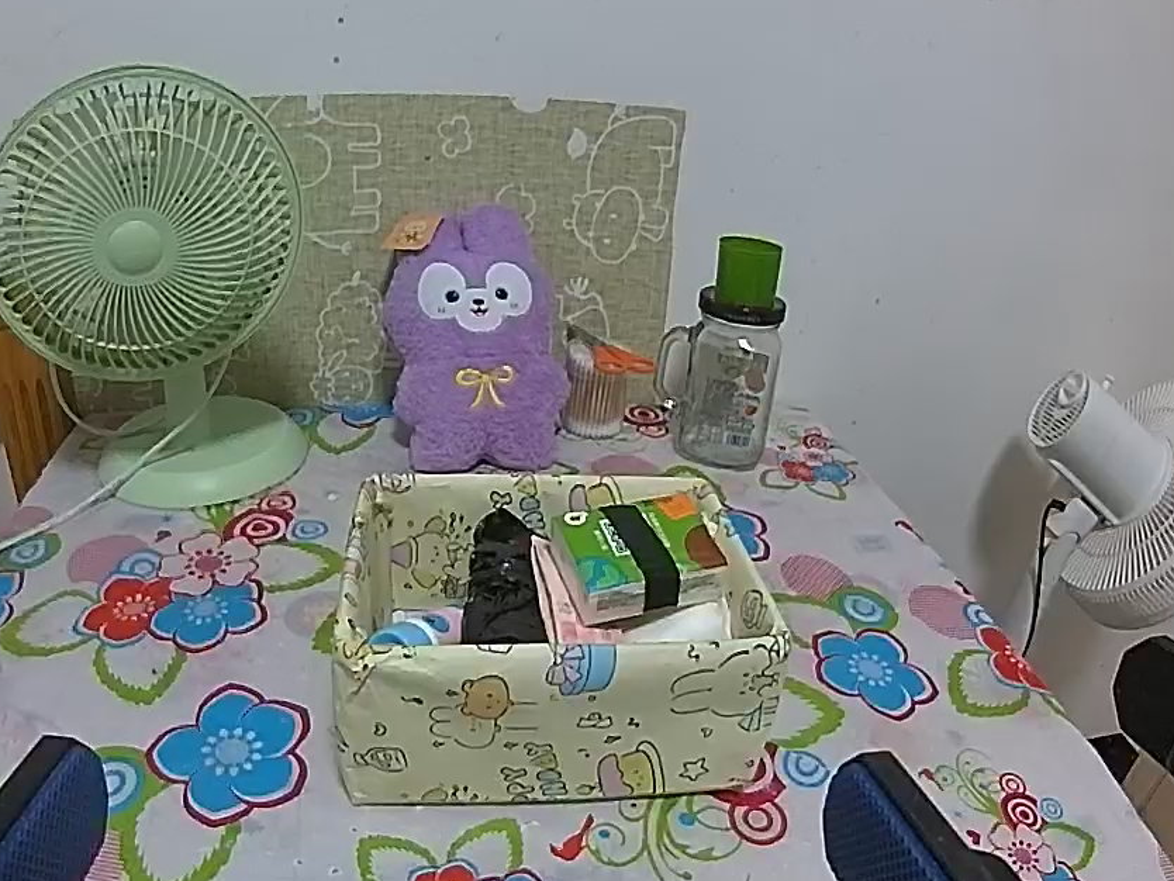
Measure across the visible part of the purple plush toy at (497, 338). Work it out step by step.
Real span ≈ 12.9 cm
Edge pixels: (398, 349), (558, 332)
Apparent span = √((558 - 398)² + (349 - 332)²) = 161 px
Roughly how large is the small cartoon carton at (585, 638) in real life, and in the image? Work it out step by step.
Real span ≈ 19.6 cm
Edge pixels: (331, 638), (791, 638)
Apparent span = 791 - 331 = 460 px
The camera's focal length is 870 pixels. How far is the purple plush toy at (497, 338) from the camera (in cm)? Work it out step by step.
Distance from the camera = focal length × real span / apparent span = 870 × 12.9 / 161 = 69.7 cm
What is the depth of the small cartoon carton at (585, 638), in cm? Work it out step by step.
Distance from the camera = focal length × real span / apparent span = 870 × 19.6 / 460 = 37.1 cm
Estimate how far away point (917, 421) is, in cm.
85.5
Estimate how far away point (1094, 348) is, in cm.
82.4
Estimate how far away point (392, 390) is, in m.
0.802
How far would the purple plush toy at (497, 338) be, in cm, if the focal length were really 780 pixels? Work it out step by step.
Distance from the camera = focal length × real span / apparent span = 780 × 12.9 / 161 = 62.5 cm
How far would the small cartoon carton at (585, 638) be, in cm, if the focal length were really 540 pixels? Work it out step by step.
Distance from the camera = focal length × real span / apparent span = 540 × 19.6 / 460 = 23.0 cm
